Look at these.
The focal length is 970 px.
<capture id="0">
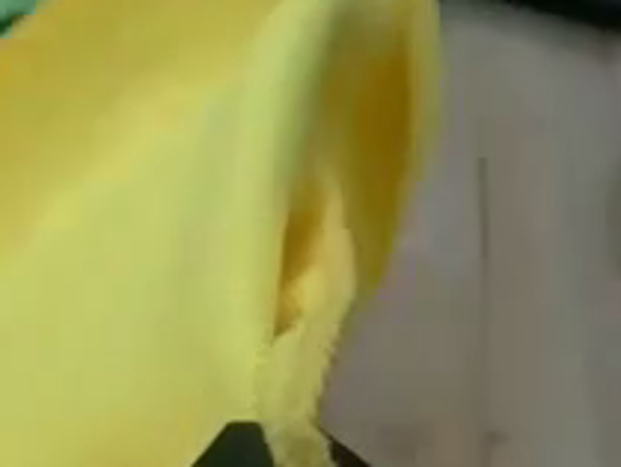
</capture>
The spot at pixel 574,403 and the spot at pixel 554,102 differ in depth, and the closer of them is the spot at pixel 574,403.
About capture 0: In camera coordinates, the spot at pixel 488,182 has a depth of 45.6 centimeters.
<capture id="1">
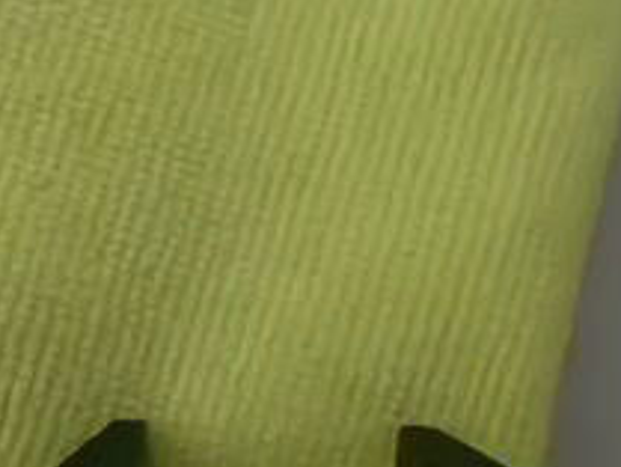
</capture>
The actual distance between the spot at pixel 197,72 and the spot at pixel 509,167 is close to 4.0 centimeters.
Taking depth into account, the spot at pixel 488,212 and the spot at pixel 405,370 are 2.2 centimeters apart.
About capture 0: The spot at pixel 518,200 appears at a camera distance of 45.5 centimeters.
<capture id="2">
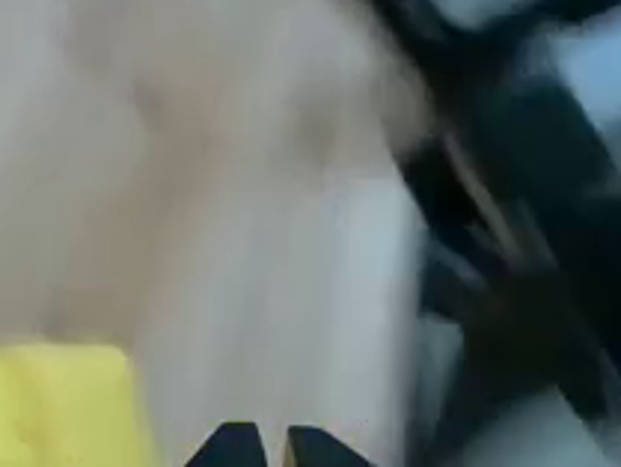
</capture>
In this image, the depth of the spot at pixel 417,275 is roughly 59.3 centimeters.
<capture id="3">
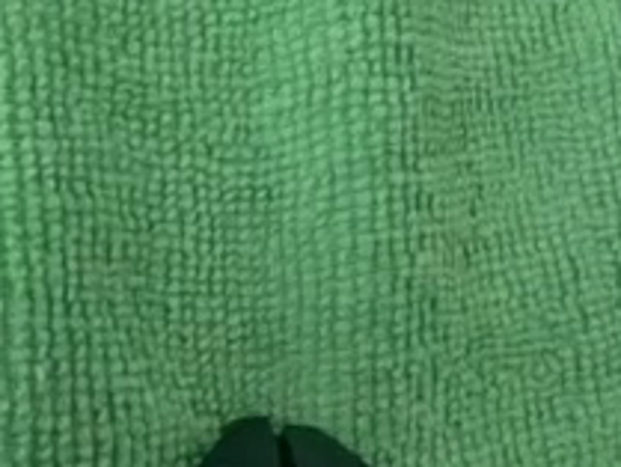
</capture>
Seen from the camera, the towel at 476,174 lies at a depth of 12.1 centimeters.
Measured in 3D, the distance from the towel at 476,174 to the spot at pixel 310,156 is 2.2 centimeters.
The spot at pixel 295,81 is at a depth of 11.4 centimeters.
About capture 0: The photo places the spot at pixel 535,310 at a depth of 41.5 centimeters.
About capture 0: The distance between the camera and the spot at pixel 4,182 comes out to 21.1 centimeters.
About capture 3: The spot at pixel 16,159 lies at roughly 9.8 centimeters from the camera.
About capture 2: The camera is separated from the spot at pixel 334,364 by 47.3 centimeters.
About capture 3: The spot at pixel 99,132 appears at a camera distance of 10.4 centimeters.
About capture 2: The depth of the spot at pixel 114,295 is 35.2 centimeters.
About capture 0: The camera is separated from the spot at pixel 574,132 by 49.7 centimeters.
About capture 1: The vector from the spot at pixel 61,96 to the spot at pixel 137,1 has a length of 1.5 centimeters.
